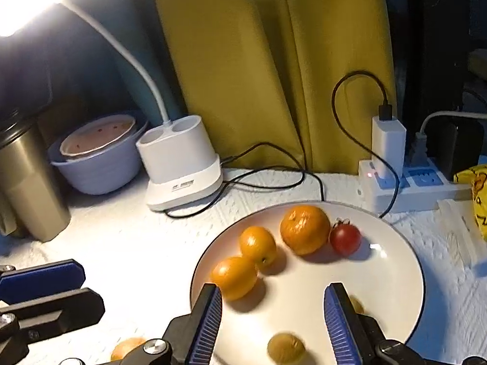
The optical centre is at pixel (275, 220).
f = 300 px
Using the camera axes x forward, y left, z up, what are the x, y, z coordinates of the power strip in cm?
(29.9, -14.5, 3.4)
